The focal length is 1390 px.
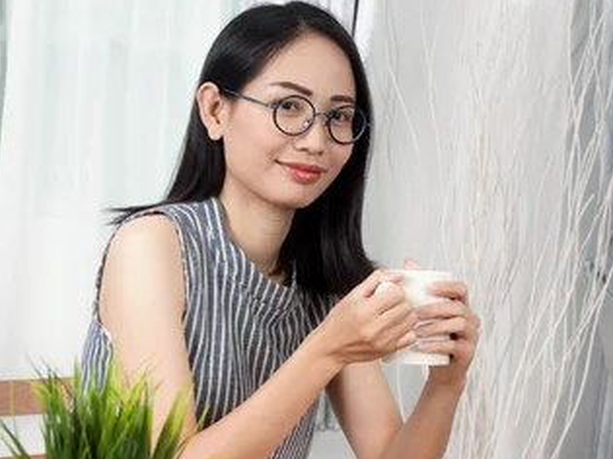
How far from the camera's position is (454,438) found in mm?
2866

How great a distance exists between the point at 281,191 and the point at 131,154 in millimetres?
1021

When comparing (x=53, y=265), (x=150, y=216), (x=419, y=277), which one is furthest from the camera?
(x=53, y=265)

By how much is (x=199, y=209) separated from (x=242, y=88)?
0.58 feet

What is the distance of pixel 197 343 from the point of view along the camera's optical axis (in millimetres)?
1870

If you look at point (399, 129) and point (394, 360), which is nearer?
point (394, 360)

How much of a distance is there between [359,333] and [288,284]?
0.52 m

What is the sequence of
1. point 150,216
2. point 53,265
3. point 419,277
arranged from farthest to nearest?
point 53,265, point 150,216, point 419,277

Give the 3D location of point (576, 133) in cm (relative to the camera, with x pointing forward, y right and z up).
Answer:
(285, 56, 20)

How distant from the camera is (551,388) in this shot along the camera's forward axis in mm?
2990

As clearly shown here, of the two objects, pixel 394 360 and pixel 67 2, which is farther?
pixel 67 2

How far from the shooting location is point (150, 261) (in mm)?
1774

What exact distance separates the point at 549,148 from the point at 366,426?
49.7 inches

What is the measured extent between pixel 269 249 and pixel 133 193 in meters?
0.92

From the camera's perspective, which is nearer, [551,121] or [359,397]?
[359,397]

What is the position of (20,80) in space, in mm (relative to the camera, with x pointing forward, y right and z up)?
(2736, -555, 289)

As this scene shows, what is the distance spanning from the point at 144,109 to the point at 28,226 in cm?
33

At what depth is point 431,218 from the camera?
308cm

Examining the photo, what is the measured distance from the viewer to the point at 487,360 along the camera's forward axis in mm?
2880

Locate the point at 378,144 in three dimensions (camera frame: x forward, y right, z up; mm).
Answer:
(3045, 158, 186)

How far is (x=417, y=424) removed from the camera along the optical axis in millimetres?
1873

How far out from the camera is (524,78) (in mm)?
2990

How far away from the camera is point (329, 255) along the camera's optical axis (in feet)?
6.76
